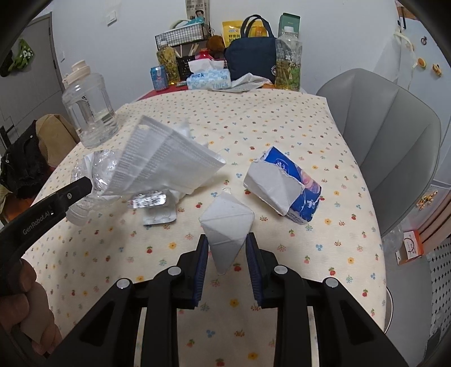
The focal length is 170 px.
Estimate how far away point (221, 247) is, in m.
0.121
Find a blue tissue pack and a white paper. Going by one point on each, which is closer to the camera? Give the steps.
Blue tissue pack: pixel (210, 79), depth ~ 45.1 cm
White paper: pixel (226, 222), depth ~ 12.6 cm
Compare the depths: 12.6 < 45.1
Closer: white paper
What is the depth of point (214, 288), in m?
0.130
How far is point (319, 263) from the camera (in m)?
0.134
